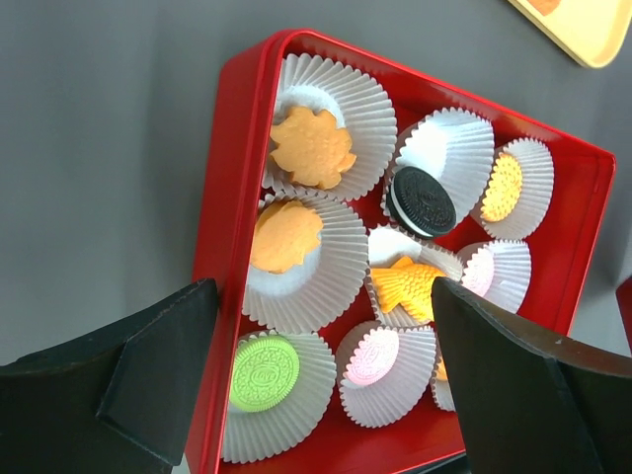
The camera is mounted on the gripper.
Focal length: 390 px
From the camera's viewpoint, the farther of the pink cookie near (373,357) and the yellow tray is the yellow tray.
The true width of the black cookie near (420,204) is 1.8 in.
